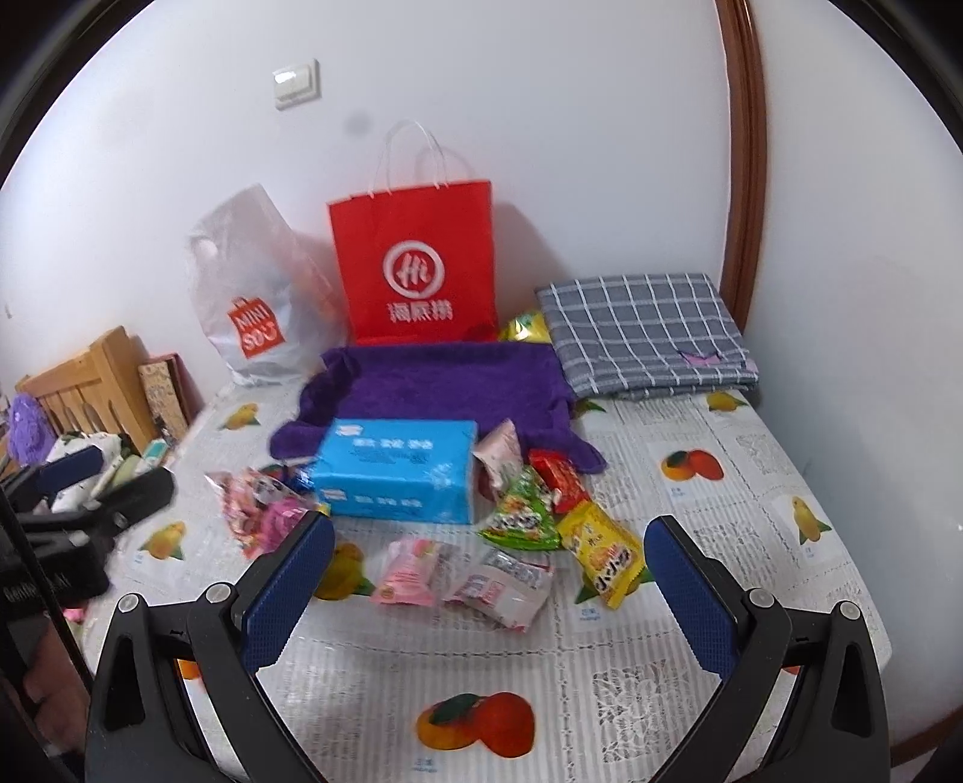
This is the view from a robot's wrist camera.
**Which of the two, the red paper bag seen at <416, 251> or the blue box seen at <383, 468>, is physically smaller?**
the blue box

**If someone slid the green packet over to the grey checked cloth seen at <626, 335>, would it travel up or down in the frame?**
up

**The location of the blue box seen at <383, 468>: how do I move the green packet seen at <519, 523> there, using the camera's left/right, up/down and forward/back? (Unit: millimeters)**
121 mm to the left, 44 mm up and 12 mm forward

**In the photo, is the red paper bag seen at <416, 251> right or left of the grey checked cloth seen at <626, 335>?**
left

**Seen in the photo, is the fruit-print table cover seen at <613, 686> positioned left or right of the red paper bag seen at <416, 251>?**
right

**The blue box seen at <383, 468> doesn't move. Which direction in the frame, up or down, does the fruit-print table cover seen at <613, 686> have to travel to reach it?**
up

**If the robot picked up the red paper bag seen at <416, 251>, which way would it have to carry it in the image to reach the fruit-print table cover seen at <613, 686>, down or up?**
down

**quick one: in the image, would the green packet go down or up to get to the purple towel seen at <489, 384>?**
up

